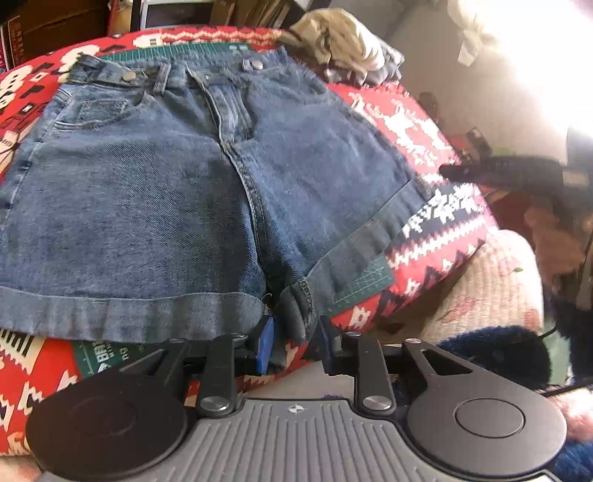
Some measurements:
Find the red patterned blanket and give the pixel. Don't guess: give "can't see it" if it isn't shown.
(x=437, y=237)
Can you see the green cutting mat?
Yes
